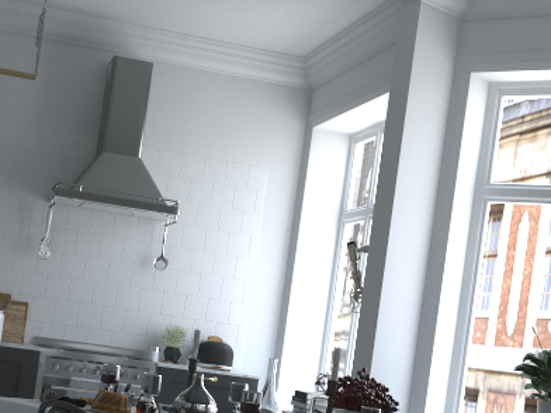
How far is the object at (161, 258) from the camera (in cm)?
885.1
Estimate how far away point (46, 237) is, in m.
8.64
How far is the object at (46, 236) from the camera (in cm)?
862.3
